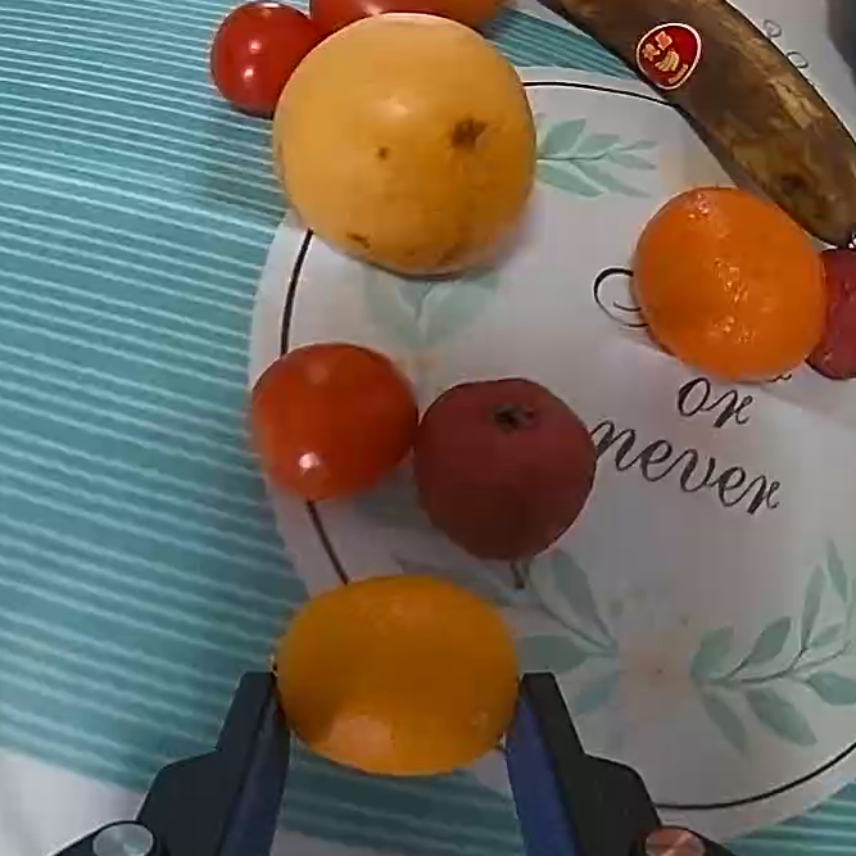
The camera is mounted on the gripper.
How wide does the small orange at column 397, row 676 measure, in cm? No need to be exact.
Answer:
Roughly 4 centimeters
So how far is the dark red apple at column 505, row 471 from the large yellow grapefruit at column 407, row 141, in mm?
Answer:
Roughly 60 millimeters
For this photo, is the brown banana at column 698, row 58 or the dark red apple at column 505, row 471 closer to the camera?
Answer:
The dark red apple
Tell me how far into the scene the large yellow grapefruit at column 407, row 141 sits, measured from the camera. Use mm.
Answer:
Roughly 129 millimeters
